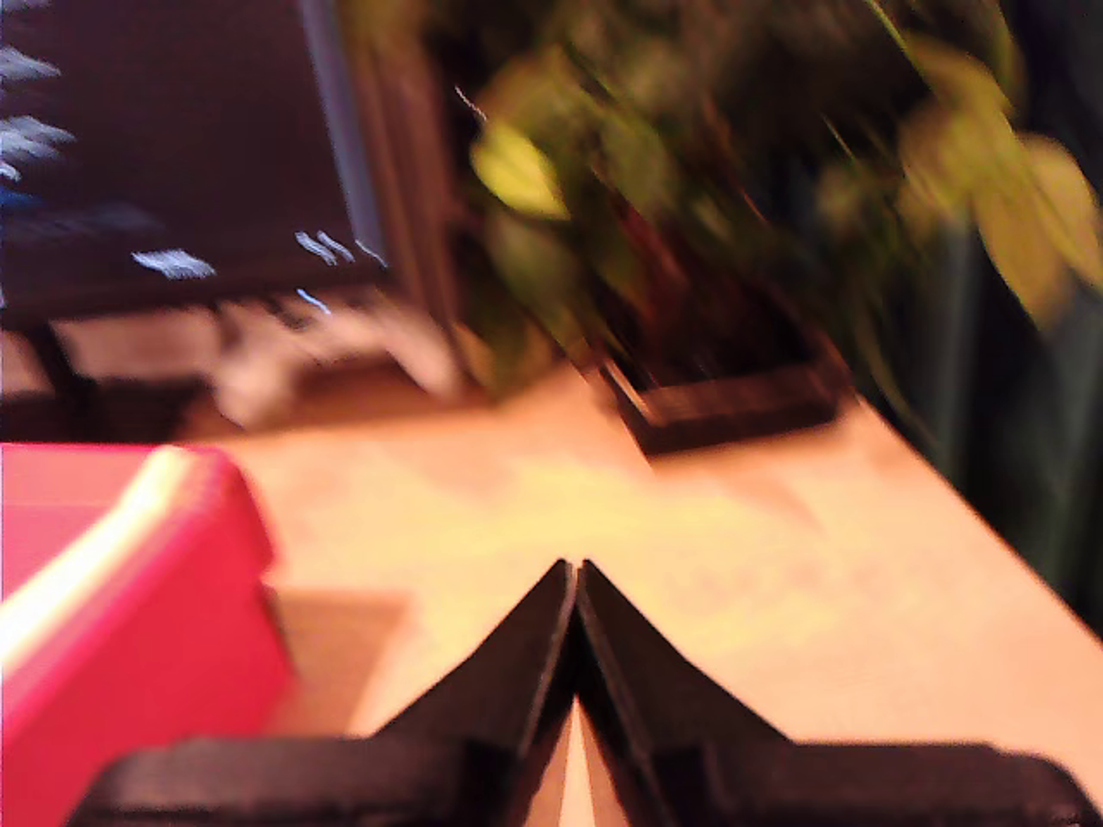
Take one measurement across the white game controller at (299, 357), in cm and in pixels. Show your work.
True size ≈ 16.1 cm
Edge pixels: (213, 371), (443, 336)
Size in the image = √((443 − 213)² + (371 − 336)²) = 233 px
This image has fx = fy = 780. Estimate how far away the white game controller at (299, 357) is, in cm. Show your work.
Distance = focal length × true size / size in the image = 780 × 16.1 / 233 = 53.9 cm
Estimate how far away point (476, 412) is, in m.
0.522
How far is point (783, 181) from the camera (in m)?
0.409
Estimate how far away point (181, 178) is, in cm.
39.4
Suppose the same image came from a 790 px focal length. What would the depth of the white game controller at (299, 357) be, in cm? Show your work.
Distance = focal length × true size / size in the image = 790 × 16.1 / 233 = 54.6 cm
